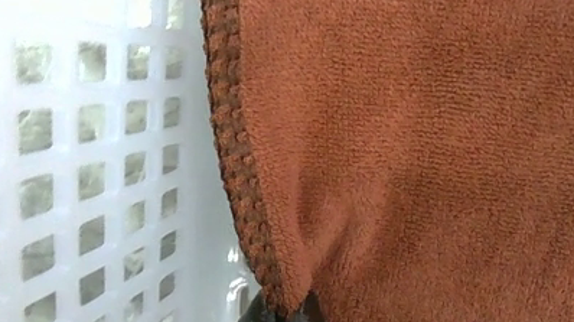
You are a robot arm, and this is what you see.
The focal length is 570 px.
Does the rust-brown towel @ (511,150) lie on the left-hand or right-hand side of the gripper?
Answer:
Right
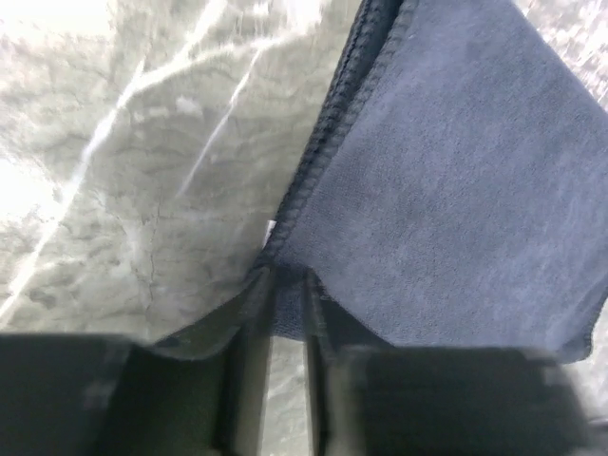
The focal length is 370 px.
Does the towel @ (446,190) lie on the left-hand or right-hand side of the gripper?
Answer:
Right
